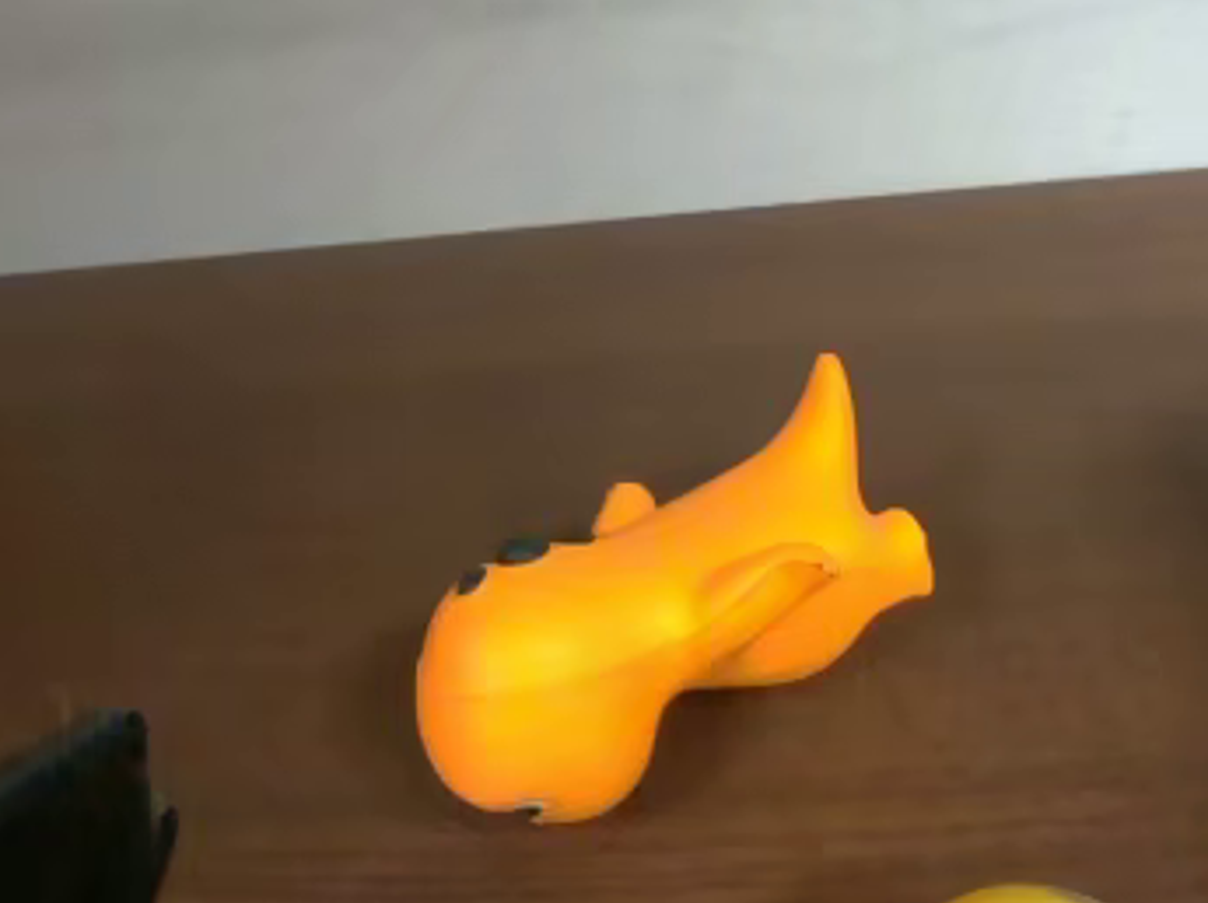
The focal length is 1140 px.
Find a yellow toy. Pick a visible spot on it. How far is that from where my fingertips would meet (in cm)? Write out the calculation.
Where the fingertips would meet: pixel (704, 762), depth ≈ 9.5 cm
Yellow toy: pixel (723, 586), depth ≈ 28.2 cm
Ahead = object depth - fingertip depth = 28.2 - 9.5 = 18.7 cm
Right of the fingertips ≈ 0.3 cm
Down from the fingertips ≈ 2.2 cm
Distance = √(ahead² + right² + down²) = √(18.7² + 0.3² + 2.2²) = 18.8 cm
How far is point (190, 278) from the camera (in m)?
0.633
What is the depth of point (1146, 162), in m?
0.595
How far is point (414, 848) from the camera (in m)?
0.293
